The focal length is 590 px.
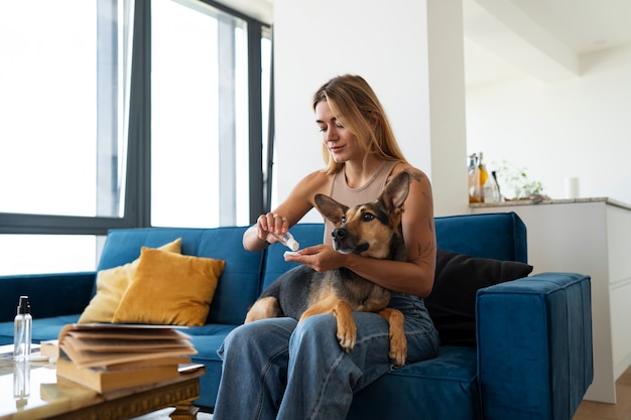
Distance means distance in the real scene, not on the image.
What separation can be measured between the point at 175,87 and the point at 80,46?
80cm

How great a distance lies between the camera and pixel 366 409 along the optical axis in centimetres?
156

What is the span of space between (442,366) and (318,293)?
402 mm

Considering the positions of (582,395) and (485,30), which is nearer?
(582,395)

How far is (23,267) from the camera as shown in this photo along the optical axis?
3.51 m

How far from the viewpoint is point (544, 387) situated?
1.40 meters

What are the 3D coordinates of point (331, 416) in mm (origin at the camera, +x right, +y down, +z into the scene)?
(35, 465, 1337)

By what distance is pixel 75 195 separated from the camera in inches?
146

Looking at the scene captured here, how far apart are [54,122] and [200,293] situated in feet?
5.84

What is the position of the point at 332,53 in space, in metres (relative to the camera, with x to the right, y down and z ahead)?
(0.09, -0.86, 3.25)

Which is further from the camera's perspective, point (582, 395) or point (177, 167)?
point (177, 167)

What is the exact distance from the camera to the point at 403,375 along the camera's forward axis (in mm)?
1529

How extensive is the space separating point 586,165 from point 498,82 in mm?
1320

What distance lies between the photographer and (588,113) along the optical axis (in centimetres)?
584

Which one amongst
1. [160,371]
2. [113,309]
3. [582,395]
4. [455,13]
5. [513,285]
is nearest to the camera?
[160,371]

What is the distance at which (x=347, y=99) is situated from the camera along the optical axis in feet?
5.57

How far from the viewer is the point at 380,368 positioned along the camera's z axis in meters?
1.52

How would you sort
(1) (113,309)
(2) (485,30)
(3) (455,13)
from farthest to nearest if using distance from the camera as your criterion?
(2) (485,30) > (3) (455,13) > (1) (113,309)

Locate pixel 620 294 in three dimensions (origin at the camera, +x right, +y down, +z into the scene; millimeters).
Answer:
(1635, 454, 3182)

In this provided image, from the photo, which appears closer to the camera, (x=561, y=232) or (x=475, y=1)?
(x=561, y=232)

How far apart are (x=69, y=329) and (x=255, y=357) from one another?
496mm

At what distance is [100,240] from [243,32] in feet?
6.97

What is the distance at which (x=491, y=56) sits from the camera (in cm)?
561
